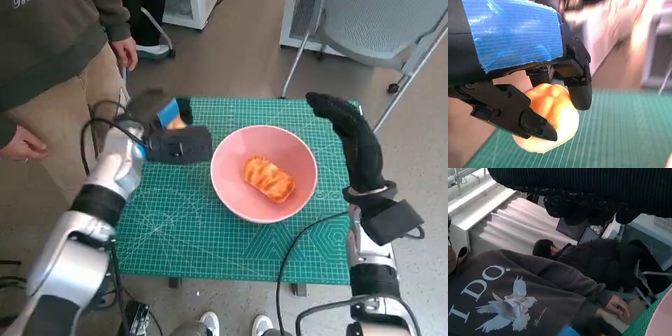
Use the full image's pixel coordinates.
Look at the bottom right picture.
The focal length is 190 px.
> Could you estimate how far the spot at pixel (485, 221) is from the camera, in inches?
The camera is 144.5 inches from the spot at pixel (485, 221).
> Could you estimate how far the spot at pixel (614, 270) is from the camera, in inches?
The camera is 49.9 inches from the spot at pixel (614, 270).
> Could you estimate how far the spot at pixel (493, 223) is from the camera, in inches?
The camera is 145.3 inches from the spot at pixel (493, 223).
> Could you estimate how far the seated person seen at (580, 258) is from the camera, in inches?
The camera is 53.0 inches from the seated person seen at (580, 258).
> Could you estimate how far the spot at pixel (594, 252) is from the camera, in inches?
The camera is 54.1 inches from the spot at pixel (594, 252).
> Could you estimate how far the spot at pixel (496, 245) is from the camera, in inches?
The camera is 134.4 inches from the spot at pixel (496, 245).
